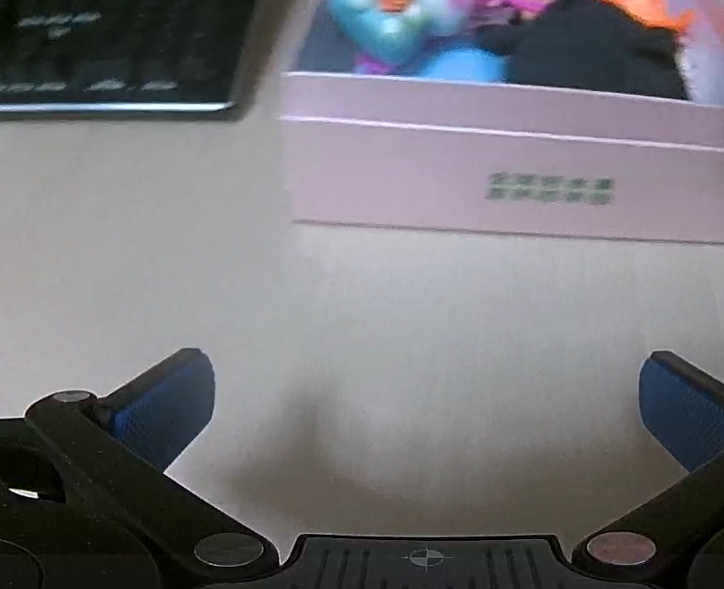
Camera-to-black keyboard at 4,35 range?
31.1 centimetres.
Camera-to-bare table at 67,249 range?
25.3 centimetres.
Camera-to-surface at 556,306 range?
23.5 centimetres.
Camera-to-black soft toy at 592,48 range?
24.0 centimetres.
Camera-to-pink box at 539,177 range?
23.3 centimetres.
